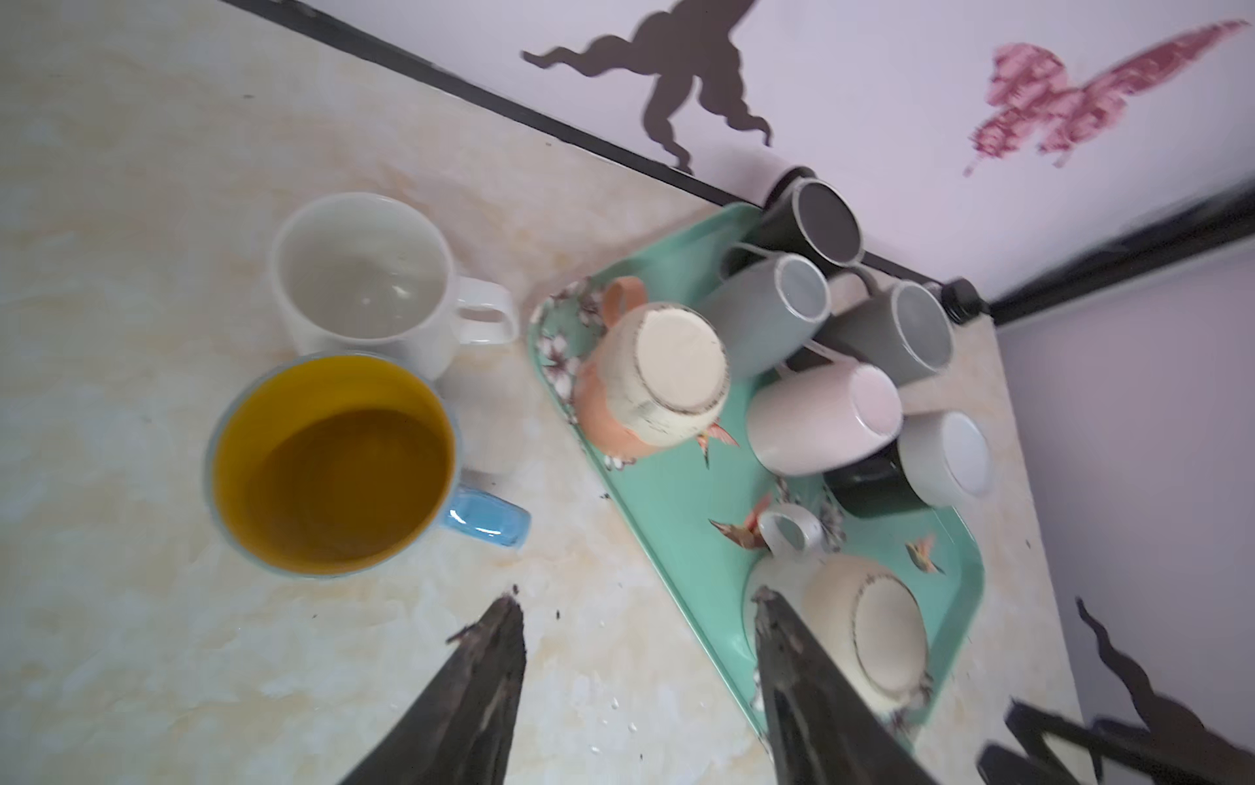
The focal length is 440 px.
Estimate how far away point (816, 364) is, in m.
0.37
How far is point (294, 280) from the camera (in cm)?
22.1
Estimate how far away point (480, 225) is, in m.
0.35
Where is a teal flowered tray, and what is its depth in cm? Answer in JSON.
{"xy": [686, 494], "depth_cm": 35.1}
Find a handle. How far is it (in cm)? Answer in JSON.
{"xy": [481, 516], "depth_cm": 19.6}
